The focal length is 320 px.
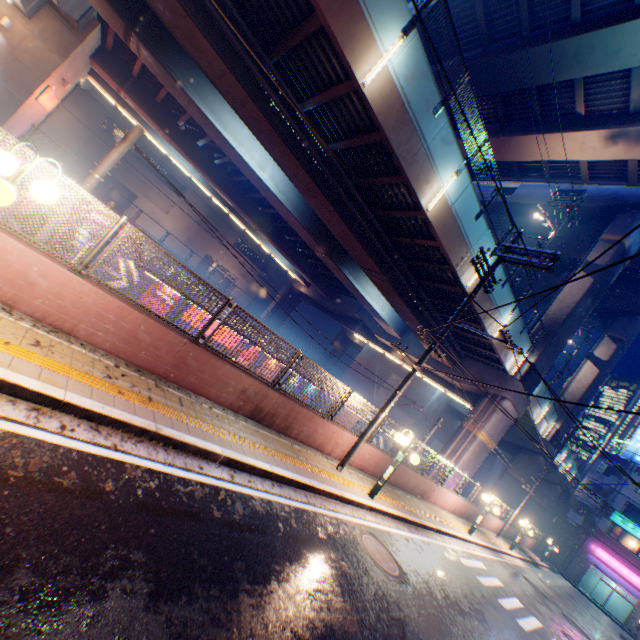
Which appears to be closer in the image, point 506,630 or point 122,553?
point 122,553

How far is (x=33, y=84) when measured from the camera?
17031 mm

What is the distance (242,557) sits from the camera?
4.34 m

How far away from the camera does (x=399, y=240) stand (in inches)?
611

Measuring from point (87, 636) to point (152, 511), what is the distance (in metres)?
1.51

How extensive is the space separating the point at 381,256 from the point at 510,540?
2896 centimetres

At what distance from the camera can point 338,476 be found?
9.66 metres

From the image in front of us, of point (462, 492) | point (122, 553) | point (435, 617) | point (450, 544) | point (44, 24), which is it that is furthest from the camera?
point (462, 492)

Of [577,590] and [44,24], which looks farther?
[577,590]

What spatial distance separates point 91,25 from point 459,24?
2197cm

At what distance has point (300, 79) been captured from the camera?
10938 mm

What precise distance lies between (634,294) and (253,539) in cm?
3897

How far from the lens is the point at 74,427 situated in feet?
13.9

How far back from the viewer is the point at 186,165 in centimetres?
2961

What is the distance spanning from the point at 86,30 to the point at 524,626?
32865mm

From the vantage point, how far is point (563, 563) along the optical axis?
124 ft

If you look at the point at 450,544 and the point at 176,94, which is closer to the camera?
the point at 450,544

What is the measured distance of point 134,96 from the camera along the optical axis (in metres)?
22.0

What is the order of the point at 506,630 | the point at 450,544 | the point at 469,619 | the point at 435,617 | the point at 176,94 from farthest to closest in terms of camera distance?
the point at 176,94, the point at 450,544, the point at 506,630, the point at 469,619, the point at 435,617

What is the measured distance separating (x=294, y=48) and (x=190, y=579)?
1328 cm

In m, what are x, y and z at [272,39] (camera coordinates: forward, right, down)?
(10.39, -1.54, -9.11)

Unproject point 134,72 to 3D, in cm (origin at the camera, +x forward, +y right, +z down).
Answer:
(2100, -1217, -1624)

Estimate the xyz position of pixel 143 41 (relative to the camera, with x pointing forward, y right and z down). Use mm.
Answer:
(13070, -7209, -11375)
